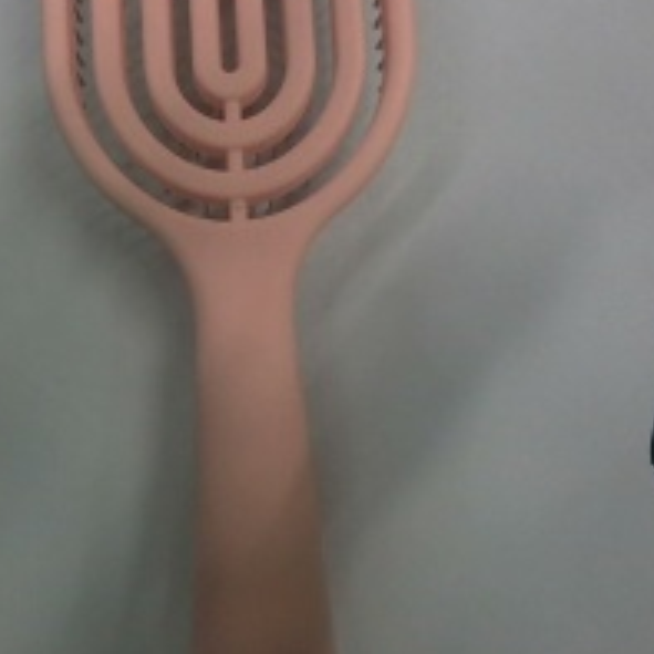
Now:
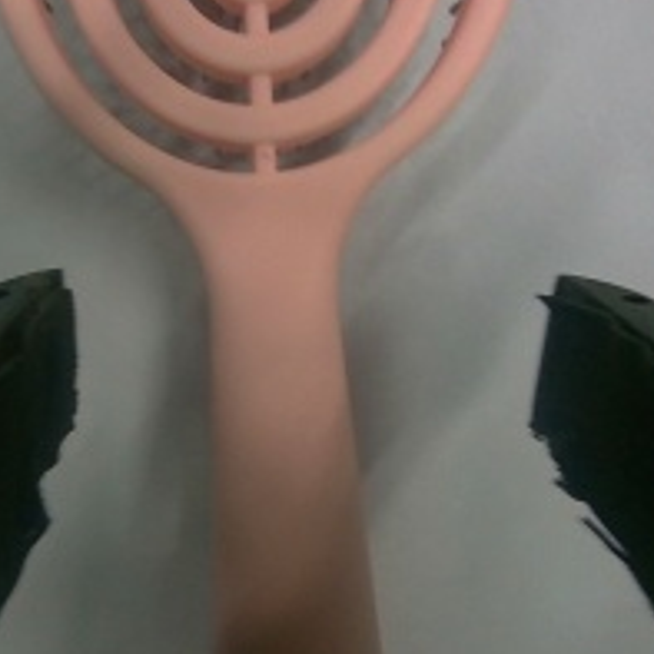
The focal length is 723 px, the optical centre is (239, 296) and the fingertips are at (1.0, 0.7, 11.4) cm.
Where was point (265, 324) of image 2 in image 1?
[237, 341]
